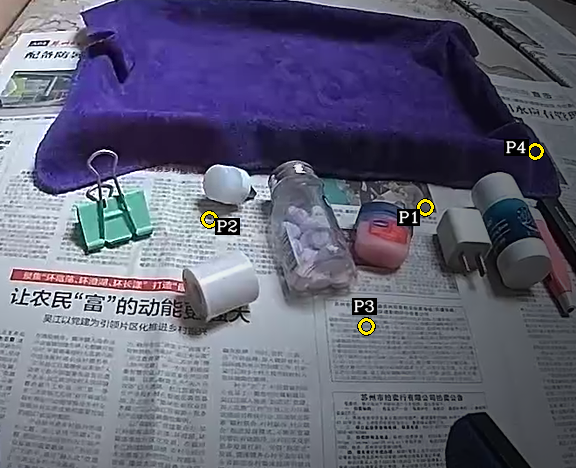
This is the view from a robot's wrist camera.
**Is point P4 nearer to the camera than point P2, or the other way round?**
point P2

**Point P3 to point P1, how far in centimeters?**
11.4 centimeters

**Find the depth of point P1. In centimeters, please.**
36.8 centimeters

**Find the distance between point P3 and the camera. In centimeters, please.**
29.3 centimeters

